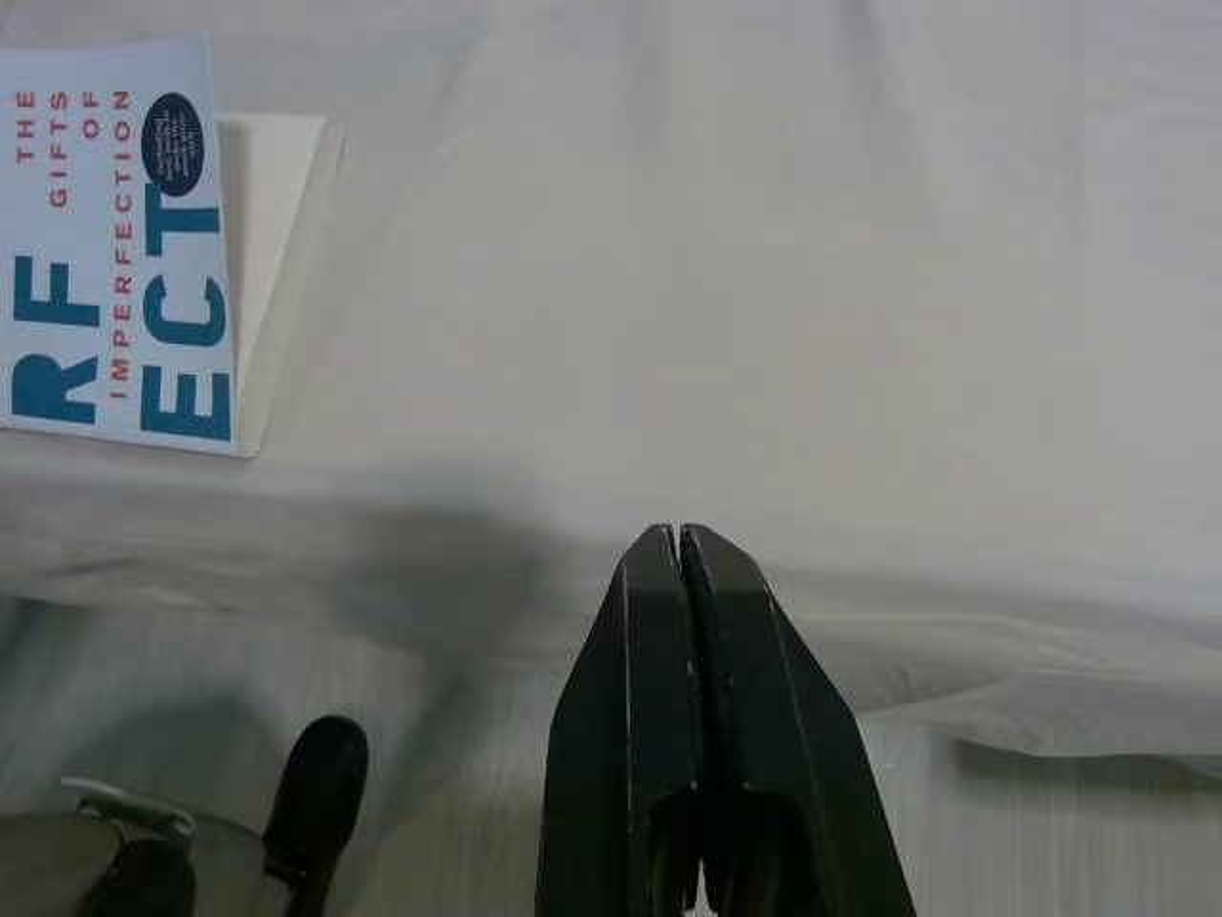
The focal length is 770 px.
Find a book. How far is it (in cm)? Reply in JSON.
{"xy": [119, 247], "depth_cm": 29.5}
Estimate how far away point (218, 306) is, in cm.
28.3
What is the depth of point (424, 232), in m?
0.313
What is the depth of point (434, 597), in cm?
32.8
